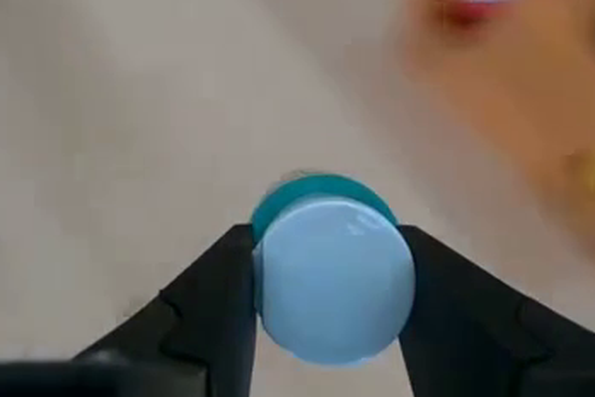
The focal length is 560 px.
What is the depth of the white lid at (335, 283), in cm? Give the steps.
True span ≈ 2.7 cm
Edge pixels: (335, 198), (335, 365)
Span in pixels = 365 - 198 = 167 px
Distance = focal length * true span / span in pixels = 560 * 2.7 / 167 = 9.1 cm
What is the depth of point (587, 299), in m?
0.35
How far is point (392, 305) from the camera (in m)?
0.09
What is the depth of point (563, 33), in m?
0.39
